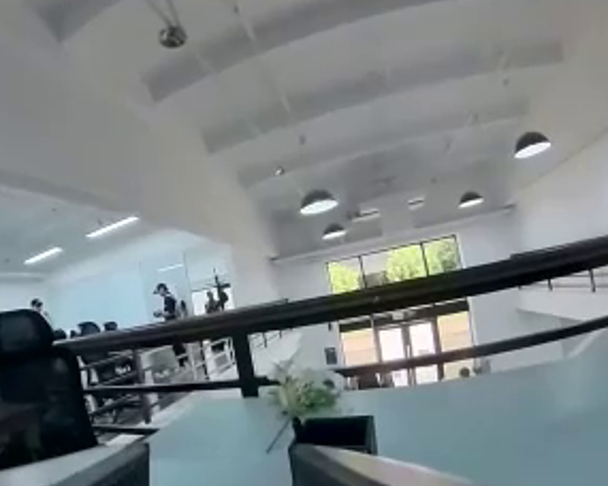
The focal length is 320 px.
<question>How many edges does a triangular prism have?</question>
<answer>A triangular prism has nine edges.</answer>
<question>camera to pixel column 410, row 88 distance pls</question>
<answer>4.49 metres</answer>
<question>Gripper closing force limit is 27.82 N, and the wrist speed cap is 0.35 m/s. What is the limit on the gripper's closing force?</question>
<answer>The gripper's closing force is limited to 27.82 N.</answer>
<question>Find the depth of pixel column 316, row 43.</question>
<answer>3.61 metres</answer>
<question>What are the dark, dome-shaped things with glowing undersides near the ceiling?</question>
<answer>Hanging pendant lamps</answer>
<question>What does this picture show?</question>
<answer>It shows a bright, high-ceilinged indoor space seen from a low, tilted angle, with a dark railing across the view and a few people in the background.</answer>
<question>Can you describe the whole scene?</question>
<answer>A large white room with a curved, beamed ceiling is seen at a tilt past a dark railing. A small bunch of flowers and a black chair are in the foreground, while people stand in a brighter area on the left. Tall windows and glass doors at the far end show greenery outside.</answer>
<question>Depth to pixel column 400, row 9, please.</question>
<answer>3.13 metres</answer>
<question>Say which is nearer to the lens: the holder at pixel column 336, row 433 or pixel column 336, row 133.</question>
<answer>The holder at pixel column 336, row 433</answer>
